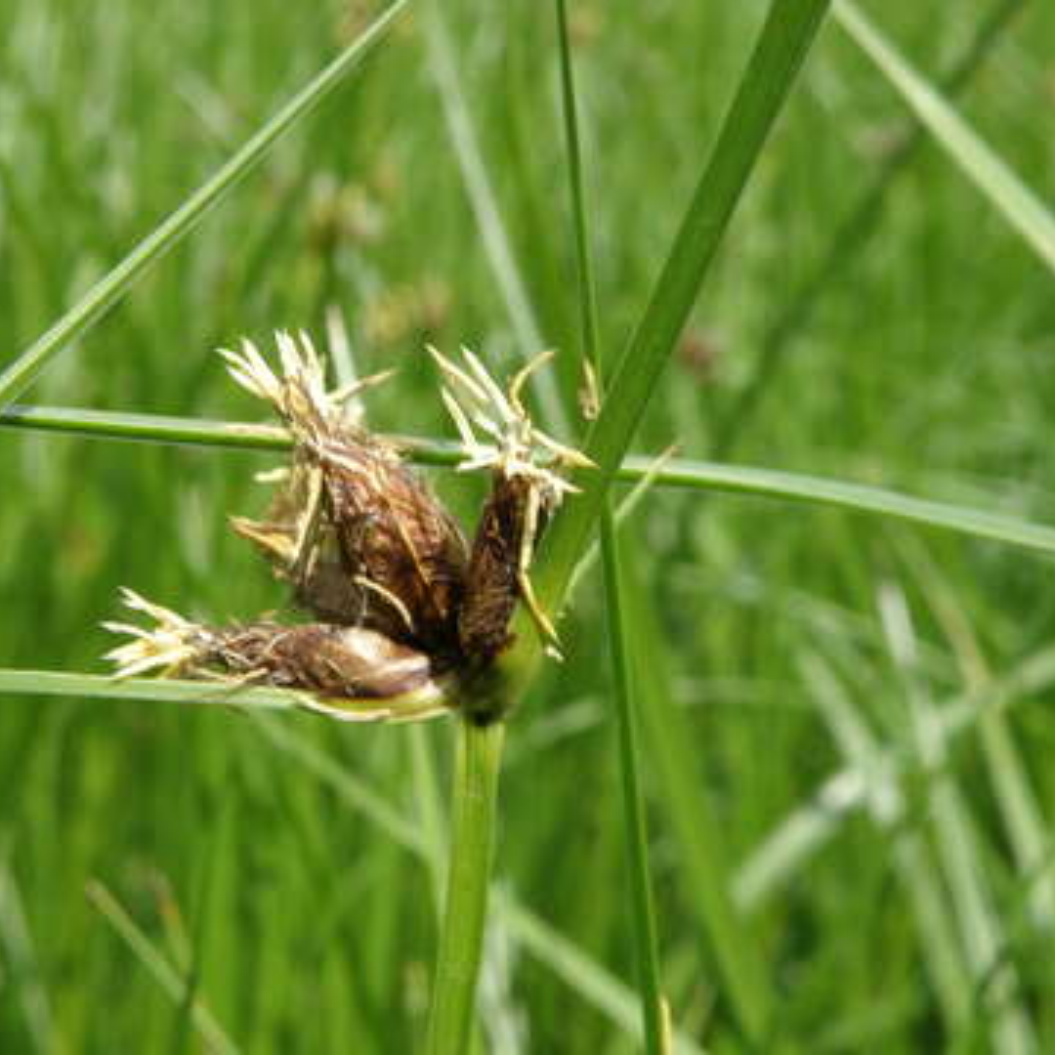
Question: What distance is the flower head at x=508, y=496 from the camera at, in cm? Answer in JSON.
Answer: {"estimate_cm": 13.7}

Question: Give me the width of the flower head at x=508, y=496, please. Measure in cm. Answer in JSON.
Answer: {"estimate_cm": 0.5}

